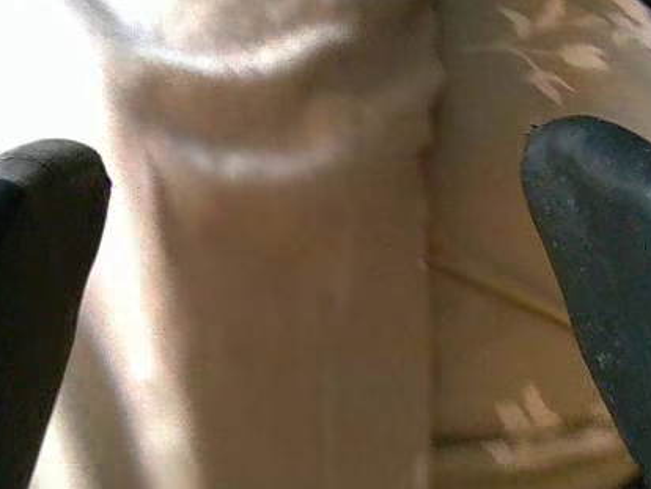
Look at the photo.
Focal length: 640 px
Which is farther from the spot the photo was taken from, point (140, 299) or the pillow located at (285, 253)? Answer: the pillow located at (285, 253)
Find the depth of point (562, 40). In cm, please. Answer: 34.2 centimetres
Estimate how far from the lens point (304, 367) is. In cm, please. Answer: 15.2 centimetres
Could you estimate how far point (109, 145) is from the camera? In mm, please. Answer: 141 millimetres
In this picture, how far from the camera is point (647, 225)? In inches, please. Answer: 2.8 inches
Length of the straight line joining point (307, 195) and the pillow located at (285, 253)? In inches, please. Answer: 0.7 inches
